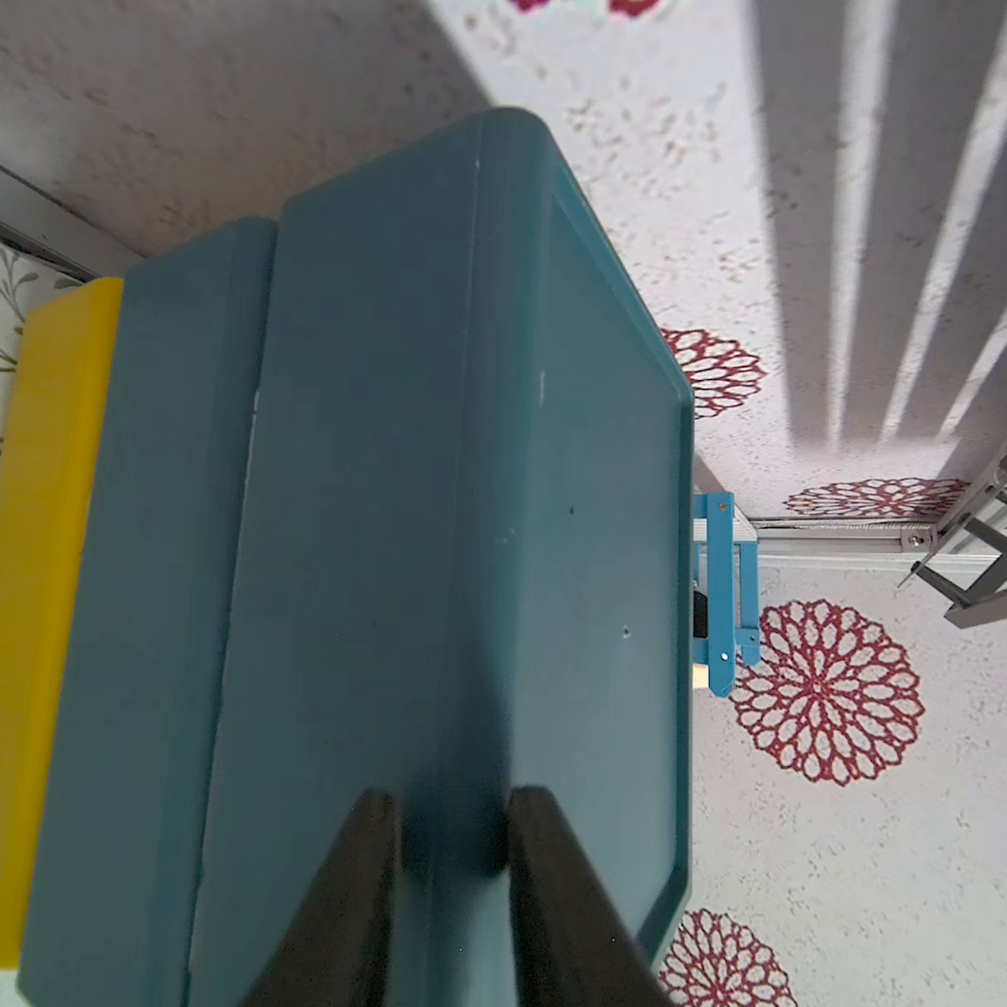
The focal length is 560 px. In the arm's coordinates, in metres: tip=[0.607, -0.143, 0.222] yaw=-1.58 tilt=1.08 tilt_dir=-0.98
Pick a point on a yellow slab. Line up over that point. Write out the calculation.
Yellow slab: at (23, 611)
Going straight down, the gripper lands at: (467, 816)
Offset right in the picture ~ -0.008 m
Offset up in the picture ~ 0.023 m
Picture right, in the arm's axes = (cos(yaw), sin(yaw)) = (cos(-1.58), sin(-1.58)) = (-0.009, -1.000)
Picture up, in the arm's axes = (-sin(yaw), cos(yaw)) = (1.000, -0.009)
Move = offset right * picture right + offset up * picture up = -0.008 * (-0.009, -1.000) + 0.023 * (1.000, -0.009) = (0.023, 0.008) m
New position = tip + move = (0.607, -0.143) + (0.023, 0.008) = (0.630, -0.135) m
Distance to move = sqrt(0.023**2 + 0.008**2) = 0.024 m
Lined up already (within 0.02 m)? 0.024 >= 0.02, so no
